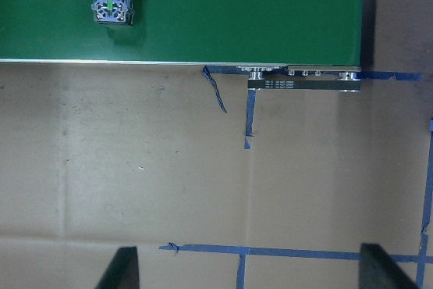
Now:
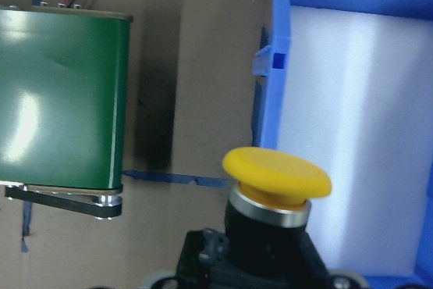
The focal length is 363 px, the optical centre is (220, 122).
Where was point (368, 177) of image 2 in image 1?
out of view
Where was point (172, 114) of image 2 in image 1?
[374, 19]
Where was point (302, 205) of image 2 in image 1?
out of view
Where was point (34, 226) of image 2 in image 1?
[256, 126]
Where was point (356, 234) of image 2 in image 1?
out of view
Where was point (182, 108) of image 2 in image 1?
[383, 13]
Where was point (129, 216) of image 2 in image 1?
[338, 111]
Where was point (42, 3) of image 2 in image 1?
out of view
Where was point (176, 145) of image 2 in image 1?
[378, 46]
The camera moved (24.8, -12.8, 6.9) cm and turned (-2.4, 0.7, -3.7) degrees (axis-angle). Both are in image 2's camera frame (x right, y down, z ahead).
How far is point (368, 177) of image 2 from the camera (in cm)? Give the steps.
Match in image 1: out of view, so can't triangulate
Depth by eye ~ 36.8 cm
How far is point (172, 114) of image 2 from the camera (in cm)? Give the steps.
Match in image 1: (374, 19)
Lens distortion: small
Corrected for the turn = (374, 19) rotated by (2.4, -0.7, 3.7) degrees = (377, 13)
Parallax in x = 377 - 172 = 205 px
Pixels from centre = 377 - 220 = 157 px
Depth = (focal length * move right - pixels from centre * move ahead) / parallax = (363 * 24.8 - 157 * 6.9) / 205 = (9002.4 - 1083.3) / 205 = 7919.1 / 205 = 38.6 cm
